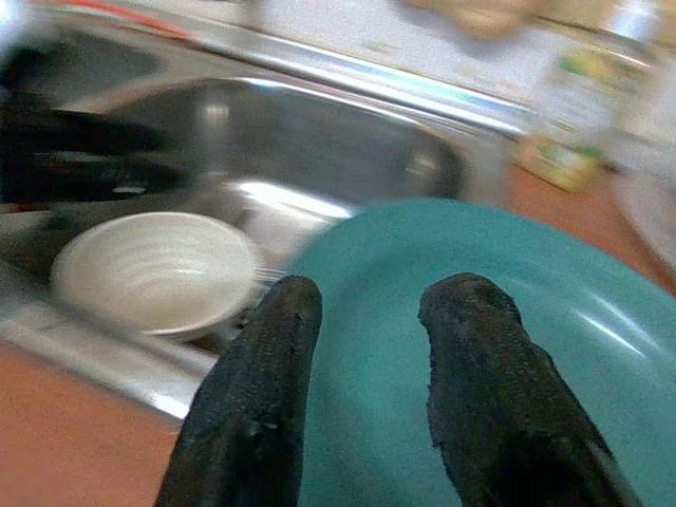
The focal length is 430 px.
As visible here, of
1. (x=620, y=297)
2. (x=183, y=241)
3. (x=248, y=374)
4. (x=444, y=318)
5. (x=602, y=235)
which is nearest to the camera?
(x=248, y=374)

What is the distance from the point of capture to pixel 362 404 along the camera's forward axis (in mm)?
161

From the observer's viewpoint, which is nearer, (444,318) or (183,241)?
(444,318)

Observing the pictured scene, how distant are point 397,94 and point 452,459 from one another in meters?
0.487

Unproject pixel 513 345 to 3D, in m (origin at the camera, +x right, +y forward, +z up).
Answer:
(0.030, 0.071, -0.016)

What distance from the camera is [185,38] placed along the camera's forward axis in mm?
570

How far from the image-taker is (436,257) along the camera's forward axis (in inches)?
8.92

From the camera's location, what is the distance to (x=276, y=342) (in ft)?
0.236

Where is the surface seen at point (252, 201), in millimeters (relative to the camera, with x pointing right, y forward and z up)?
(-108, 549, 60)

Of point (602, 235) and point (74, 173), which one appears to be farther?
point (602, 235)

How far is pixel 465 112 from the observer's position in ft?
1.603

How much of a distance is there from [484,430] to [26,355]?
0.630ft

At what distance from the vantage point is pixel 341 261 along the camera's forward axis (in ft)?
0.650

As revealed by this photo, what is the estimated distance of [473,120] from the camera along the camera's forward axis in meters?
0.486

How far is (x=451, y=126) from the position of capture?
468 mm

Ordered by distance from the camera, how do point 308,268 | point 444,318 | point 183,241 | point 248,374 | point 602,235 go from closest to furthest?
1. point 248,374
2. point 444,318
3. point 308,268
4. point 602,235
5. point 183,241

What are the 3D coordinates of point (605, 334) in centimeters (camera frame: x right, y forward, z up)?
(13.2, 20.7, -4.3)

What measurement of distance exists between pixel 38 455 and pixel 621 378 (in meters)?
0.243

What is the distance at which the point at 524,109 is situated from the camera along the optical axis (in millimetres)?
490

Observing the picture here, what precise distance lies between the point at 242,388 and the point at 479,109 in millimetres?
499

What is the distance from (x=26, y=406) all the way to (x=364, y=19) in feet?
1.675

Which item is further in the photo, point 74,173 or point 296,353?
point 74,173

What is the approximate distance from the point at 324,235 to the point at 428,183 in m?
0.286
